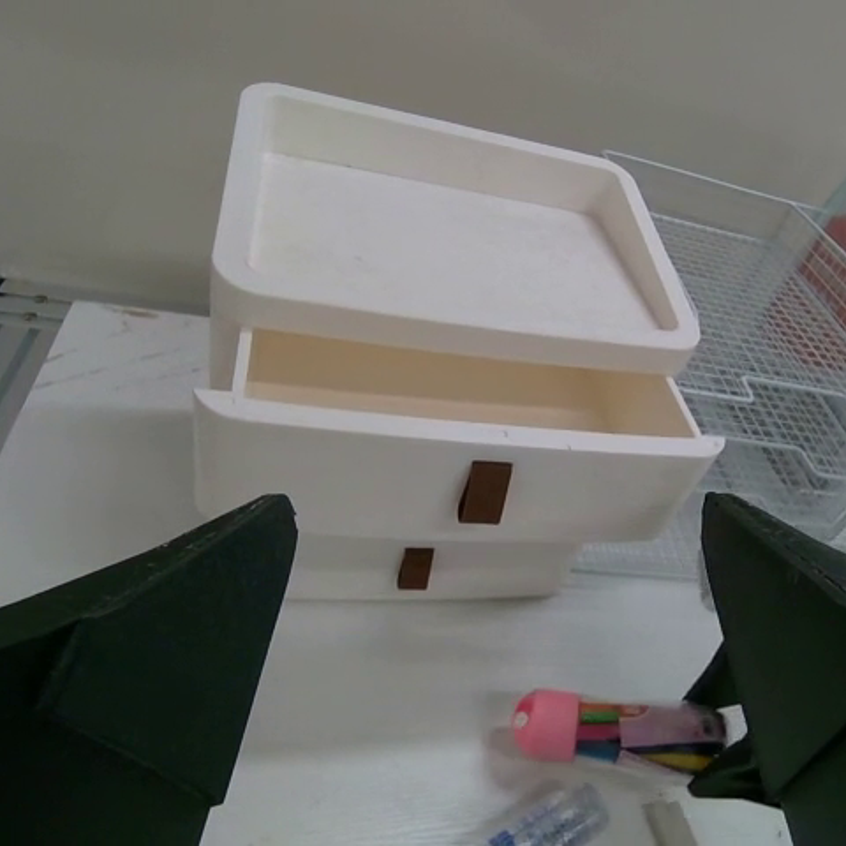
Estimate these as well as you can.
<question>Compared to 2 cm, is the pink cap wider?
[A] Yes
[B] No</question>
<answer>A</answer>
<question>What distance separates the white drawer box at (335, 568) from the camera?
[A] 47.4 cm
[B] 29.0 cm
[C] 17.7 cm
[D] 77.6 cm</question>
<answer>A</answer>
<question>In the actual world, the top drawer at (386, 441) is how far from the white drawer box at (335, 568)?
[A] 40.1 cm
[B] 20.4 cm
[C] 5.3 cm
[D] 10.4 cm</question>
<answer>B</answer>
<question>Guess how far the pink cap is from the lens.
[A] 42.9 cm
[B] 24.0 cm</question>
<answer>A</answer>
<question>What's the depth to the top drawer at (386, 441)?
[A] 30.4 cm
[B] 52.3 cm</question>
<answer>A</answer>
